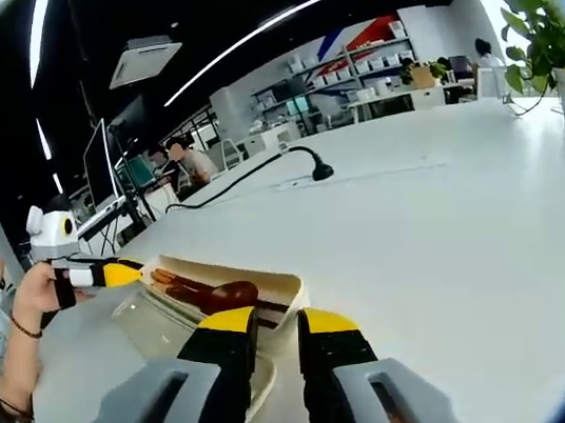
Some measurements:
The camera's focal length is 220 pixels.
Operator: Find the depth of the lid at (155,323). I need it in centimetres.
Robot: The depth is 17.4 centimetres.
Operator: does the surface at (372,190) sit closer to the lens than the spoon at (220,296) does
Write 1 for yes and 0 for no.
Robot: 0
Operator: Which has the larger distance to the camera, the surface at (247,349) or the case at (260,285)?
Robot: The case at (260,285) is deeper.
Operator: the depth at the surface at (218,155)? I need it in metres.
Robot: About 2.619 metres.
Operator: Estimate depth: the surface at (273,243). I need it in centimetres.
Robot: Around 24.0 centimetres.
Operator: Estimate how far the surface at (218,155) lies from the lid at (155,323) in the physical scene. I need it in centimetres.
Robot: Roughly 266.1 centimetres.
